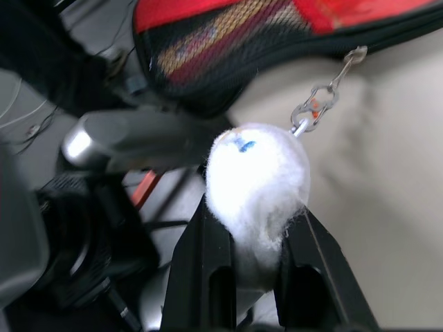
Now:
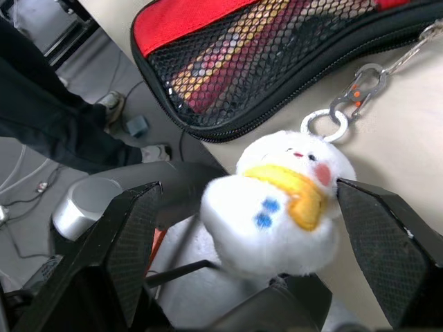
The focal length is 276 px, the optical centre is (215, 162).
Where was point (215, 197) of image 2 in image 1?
moved
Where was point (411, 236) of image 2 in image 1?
on the gripper
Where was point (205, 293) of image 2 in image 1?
hidden
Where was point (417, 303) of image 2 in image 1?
on the gripper
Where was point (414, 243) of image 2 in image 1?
on the gripper
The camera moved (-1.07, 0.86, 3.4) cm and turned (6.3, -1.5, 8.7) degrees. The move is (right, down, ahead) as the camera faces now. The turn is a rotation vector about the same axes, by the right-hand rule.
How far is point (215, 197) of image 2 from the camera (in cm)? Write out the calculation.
Same point in image 1: it moved, so can't triangulate
Depth by eye ≈ 10.2 cm
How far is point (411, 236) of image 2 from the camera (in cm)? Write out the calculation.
Same point in image 1: it moves with the camera, so can't triangulate
Depth by eye ≈ 6.5 cm
